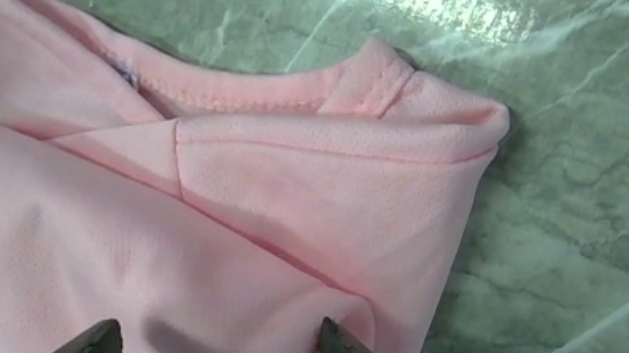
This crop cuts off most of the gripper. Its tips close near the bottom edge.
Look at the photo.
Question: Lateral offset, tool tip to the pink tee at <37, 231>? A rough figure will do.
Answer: Left: 5cm

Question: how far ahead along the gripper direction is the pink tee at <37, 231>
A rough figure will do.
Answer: 4cm

